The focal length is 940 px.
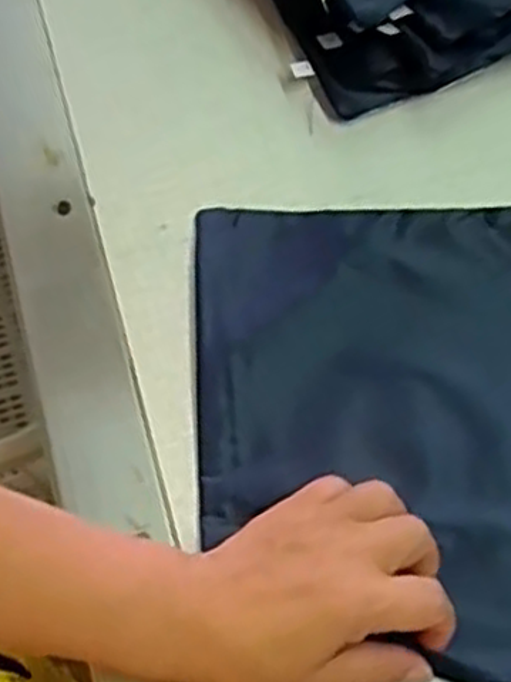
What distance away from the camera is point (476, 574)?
44.9 centimetres

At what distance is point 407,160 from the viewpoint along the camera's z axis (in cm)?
53.3

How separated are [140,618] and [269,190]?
25.0cm

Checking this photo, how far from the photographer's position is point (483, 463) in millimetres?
468

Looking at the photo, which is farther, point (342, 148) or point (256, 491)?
point (342, 148)

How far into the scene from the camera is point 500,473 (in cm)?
46.6

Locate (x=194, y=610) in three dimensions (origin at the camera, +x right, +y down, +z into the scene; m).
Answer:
(-0.024, 0.107, 0.385)

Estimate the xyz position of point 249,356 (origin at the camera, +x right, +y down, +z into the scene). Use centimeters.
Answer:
(-0.3, 0.7, 49.1)

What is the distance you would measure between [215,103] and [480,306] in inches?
7.77

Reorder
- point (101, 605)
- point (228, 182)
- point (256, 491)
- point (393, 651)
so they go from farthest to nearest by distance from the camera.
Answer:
point (228, 182)
point (256, 491)
point (393, 651)
point (101, 605)

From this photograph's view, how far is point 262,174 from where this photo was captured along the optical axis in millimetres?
530

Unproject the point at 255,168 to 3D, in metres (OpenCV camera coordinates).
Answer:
(0.000, -0.099, 0.532)

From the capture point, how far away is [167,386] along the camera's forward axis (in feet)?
1.585

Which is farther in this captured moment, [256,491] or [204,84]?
[204,84]

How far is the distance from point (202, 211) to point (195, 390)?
0.104m

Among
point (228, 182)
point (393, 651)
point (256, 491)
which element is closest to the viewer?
point (393, 651)

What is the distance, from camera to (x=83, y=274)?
0.522 metres

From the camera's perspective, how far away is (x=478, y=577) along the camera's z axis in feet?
1.472

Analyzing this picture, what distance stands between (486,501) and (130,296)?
211mm

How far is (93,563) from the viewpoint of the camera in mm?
369

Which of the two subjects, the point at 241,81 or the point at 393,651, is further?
the point at 241,81

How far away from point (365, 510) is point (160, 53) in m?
0.305

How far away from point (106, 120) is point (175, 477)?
218 mm
